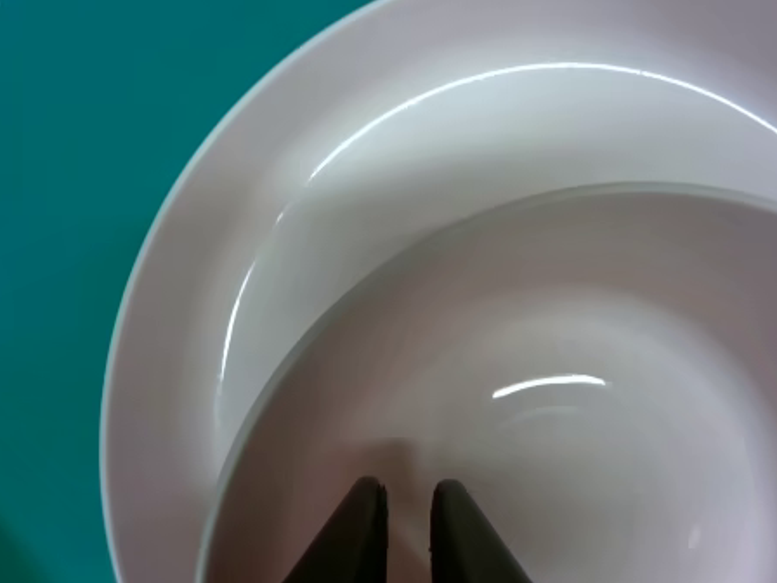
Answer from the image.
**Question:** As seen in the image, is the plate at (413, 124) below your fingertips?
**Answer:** No.

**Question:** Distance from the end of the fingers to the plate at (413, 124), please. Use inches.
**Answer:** Approx. 3.0 inches.

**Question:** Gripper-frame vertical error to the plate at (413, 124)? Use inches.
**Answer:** Up 2.2 inches.

